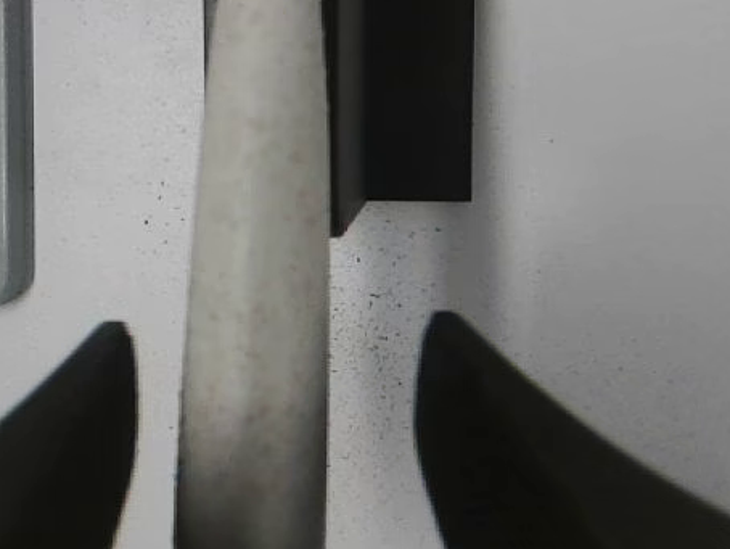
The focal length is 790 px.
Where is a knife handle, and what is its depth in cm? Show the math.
Position in the image: (253, 184)
Edges: (193, 244), (328, 249)
Size in the image = √((328 - 193)² + (249 - 244)²) = 135 px
Physical size ≈ 1.7 cm
Depth = focal length · physical size / size in the image = 790 · 1.7 / 135 = 9.9 cm
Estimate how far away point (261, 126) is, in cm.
9.7
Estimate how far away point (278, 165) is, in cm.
9.7
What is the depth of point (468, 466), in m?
0.096
